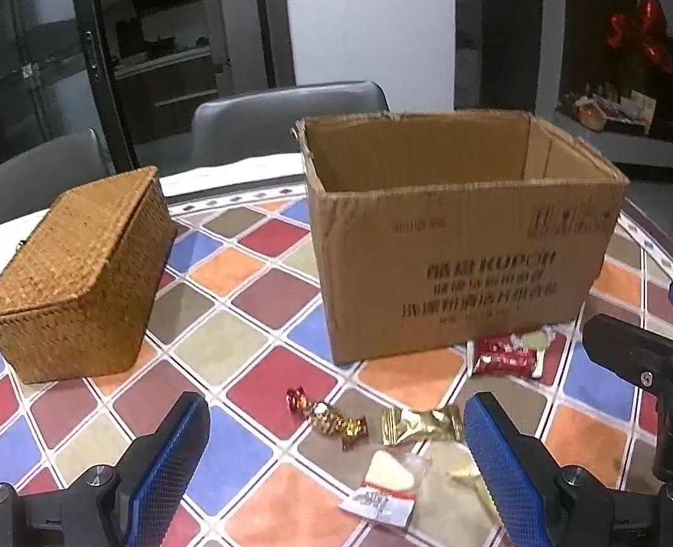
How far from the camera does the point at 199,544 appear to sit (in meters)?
0.194

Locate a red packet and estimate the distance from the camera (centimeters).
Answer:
(507,357), 27.6 centimeters

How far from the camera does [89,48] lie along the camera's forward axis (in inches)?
42.71

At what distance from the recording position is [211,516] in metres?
0.210

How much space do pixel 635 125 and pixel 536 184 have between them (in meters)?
2.543

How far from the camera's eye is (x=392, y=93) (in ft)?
4.338

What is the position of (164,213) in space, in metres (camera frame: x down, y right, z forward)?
(-0.076, -0.214, 0.454)

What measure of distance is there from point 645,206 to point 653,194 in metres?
0.312

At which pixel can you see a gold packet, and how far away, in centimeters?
(420, 423), 24.6 centimeters

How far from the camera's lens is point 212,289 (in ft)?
1.282

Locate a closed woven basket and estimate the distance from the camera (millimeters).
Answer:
[83, 273], 275 millimeters

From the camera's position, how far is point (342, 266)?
0.775 ft

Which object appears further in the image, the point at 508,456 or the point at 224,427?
the point at 224,427

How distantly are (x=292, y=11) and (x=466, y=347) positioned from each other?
4.099ft

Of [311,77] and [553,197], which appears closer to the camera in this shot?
[553,197]

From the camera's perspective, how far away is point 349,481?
0.229 meters

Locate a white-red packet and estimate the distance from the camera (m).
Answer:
[388,488], 0.214 m

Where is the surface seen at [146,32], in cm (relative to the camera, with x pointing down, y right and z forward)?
(-218.6, -169.0, 274.0)

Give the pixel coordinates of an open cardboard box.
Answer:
[459, 236]

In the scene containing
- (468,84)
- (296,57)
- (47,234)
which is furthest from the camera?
(468,84)

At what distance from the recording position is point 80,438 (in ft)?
0.832

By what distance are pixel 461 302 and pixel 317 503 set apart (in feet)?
0.560

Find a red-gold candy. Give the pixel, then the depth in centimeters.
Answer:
[325, 418], 24.9 centimeters
